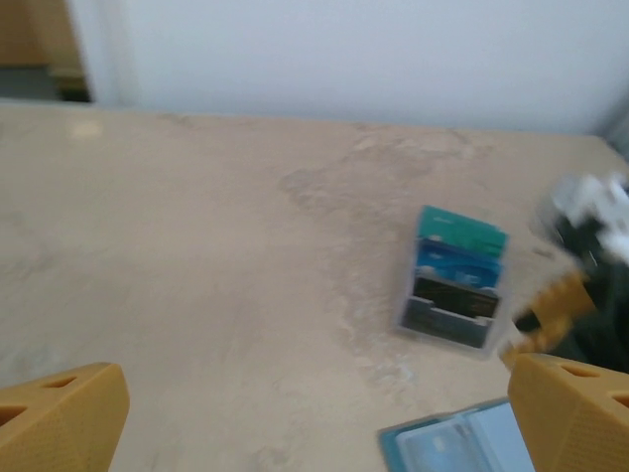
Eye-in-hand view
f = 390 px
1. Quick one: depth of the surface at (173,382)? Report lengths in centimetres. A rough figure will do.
32 centimetres, roughly.
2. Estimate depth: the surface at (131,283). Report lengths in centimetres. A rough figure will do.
The surface at (131,283) sits about 37 centimetres away.
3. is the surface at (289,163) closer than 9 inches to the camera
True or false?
false
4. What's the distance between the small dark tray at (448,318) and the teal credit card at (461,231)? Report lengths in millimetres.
I'd say 96 millimetres.
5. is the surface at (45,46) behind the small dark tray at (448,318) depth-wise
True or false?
true
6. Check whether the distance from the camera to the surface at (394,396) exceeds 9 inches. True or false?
true
